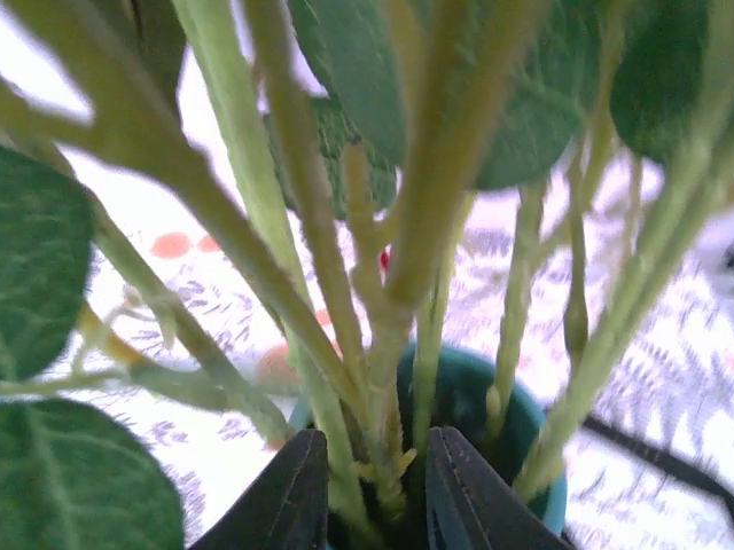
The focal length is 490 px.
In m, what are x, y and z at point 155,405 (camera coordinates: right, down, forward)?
(-0.156, 0.096, 0.363)

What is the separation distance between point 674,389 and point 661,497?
0.297ft

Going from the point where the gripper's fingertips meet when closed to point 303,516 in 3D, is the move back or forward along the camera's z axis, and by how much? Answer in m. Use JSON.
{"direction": "back", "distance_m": 0.025}

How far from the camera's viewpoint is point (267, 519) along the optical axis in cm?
6.0

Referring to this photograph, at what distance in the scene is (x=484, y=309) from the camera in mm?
421

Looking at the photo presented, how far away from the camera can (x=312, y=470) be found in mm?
79

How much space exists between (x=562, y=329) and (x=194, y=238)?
0.347 meters

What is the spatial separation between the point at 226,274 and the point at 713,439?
406 mm

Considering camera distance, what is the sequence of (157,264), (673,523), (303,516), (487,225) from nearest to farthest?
(303,516) → (673,523) → (157,264) → (487,225)

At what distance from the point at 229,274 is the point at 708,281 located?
43.7 centimetres

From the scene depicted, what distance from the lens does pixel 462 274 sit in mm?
448

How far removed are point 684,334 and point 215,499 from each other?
15.19 inches

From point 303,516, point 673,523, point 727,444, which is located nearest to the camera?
point 303,516

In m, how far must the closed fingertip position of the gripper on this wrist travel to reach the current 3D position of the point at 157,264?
0.413

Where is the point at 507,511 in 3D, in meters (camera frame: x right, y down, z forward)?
(0.018, 0.030, 0.061)

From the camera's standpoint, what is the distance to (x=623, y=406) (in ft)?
1.185

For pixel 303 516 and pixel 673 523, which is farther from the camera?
pixel 673 523

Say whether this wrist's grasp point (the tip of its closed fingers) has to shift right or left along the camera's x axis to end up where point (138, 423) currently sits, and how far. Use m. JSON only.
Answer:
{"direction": "left", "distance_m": 0.168}

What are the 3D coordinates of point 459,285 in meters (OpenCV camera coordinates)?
(0.083, 0.010, 0.440)

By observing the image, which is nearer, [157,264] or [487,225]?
[157,264]

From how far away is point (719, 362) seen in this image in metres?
0.386

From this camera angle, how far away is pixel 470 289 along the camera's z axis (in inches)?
17.20

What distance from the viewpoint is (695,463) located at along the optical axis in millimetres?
332

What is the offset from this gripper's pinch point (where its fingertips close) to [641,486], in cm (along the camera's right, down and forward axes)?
(18.0, 10.7, 22.7)

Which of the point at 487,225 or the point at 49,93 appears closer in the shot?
the point at 49,93

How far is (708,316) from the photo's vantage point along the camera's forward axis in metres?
0.416

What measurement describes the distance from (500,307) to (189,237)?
0.299 m
